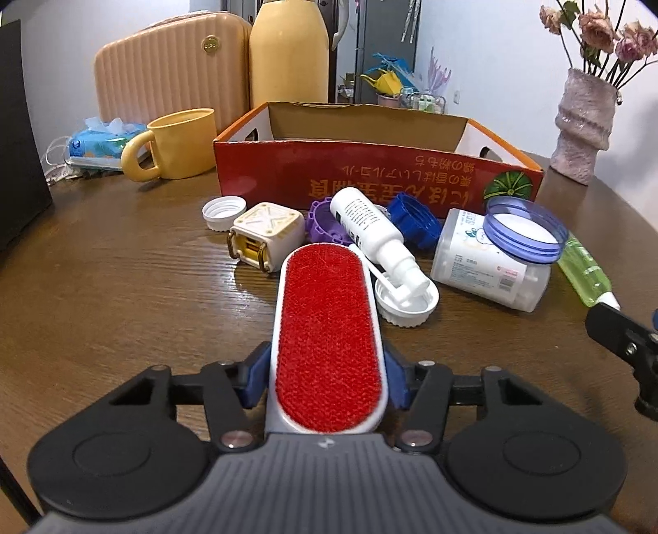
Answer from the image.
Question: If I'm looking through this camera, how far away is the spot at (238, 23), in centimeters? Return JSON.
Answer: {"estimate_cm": 36.4}

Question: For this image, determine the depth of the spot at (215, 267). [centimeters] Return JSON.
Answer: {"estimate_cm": 22.6}

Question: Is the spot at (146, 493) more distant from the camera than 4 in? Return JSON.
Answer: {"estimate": false}

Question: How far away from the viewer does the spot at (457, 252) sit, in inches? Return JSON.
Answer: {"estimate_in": 7.5}

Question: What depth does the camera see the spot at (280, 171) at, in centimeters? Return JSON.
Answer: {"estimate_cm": 26.2}

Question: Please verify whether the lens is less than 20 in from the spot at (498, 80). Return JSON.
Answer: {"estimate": false}

